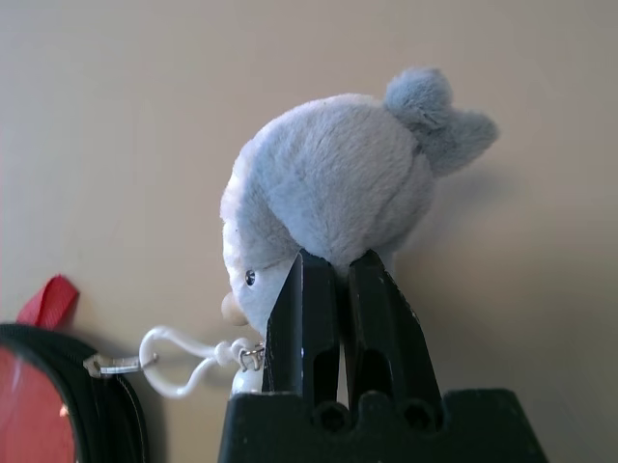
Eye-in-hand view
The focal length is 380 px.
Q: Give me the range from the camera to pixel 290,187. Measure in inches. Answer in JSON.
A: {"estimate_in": 4.4}
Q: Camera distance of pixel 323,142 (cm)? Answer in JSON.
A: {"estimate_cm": 11.0}
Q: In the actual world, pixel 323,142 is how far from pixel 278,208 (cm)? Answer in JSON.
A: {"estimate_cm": 2.3}
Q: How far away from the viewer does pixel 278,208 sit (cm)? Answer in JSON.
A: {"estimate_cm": 11.4}
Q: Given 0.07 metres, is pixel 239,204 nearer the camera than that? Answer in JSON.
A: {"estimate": false}
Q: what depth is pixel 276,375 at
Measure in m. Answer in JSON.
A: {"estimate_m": 0.079}
